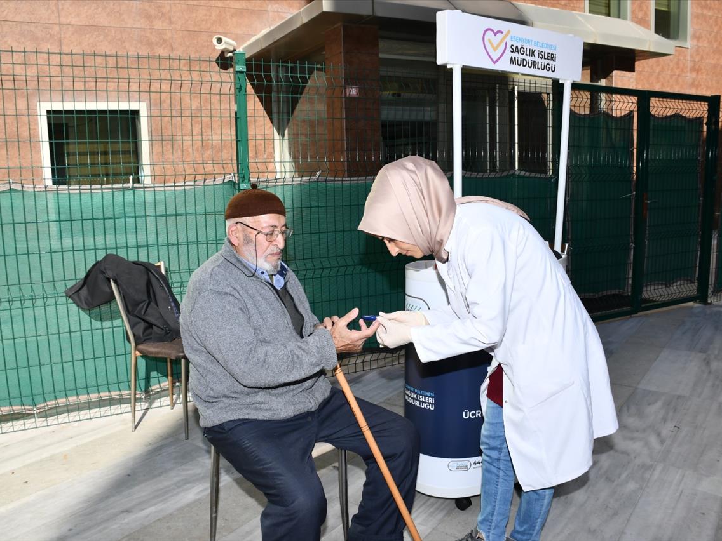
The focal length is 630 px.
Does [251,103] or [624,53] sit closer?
[251,103]

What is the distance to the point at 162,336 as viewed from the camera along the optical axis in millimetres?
4079

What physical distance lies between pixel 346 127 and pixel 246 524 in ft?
12.4

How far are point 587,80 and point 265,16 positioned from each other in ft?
18.8

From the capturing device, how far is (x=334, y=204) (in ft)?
16.6

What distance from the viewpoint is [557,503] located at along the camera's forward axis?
310cm

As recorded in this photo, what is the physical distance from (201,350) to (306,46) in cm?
727

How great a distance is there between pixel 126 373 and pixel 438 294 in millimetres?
2665

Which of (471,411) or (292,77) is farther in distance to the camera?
(292,77)

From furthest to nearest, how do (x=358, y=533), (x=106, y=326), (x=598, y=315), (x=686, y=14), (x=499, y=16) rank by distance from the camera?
(x=686, y=14) → (x=499, y=16) → (x=598, y=315) → (x=106, y=326) → (x=358, y=533)

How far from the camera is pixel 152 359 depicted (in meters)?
4.71

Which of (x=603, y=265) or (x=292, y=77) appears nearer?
(x=292, y=77)

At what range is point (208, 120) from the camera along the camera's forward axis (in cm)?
682

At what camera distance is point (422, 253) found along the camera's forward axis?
86.9 inches

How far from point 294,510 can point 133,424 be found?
7.68 ft

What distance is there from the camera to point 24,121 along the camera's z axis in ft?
24.0

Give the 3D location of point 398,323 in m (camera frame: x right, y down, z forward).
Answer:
(0.15, 0.21, 2.47)

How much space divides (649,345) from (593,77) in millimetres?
6789

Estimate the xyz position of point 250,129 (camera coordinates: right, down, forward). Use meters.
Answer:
(-1.42, -1.82, 8.11)

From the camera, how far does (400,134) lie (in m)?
5.81

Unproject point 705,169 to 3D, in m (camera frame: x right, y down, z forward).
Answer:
(3.93, -1.15, 7.14)

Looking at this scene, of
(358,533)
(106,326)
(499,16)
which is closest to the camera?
(358,533)

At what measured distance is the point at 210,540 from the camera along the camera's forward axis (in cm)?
279
